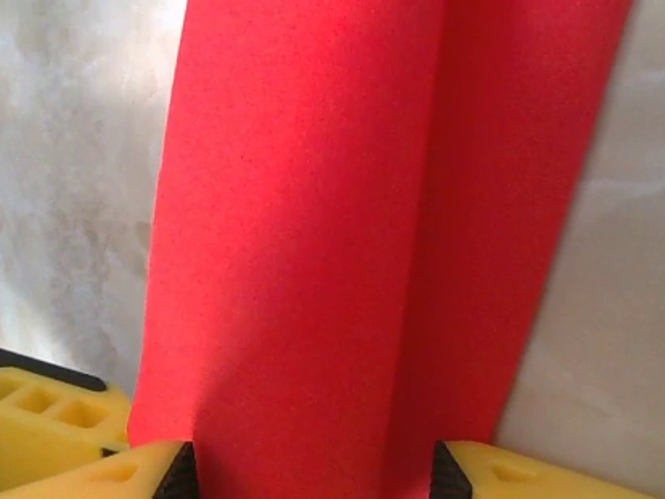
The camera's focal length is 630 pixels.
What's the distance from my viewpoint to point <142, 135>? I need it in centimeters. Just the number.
15.9
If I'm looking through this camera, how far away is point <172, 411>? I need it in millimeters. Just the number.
103
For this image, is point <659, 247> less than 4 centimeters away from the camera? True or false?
False
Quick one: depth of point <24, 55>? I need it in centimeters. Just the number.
21.3
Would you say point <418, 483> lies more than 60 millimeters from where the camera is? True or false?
True
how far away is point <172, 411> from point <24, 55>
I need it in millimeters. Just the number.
166
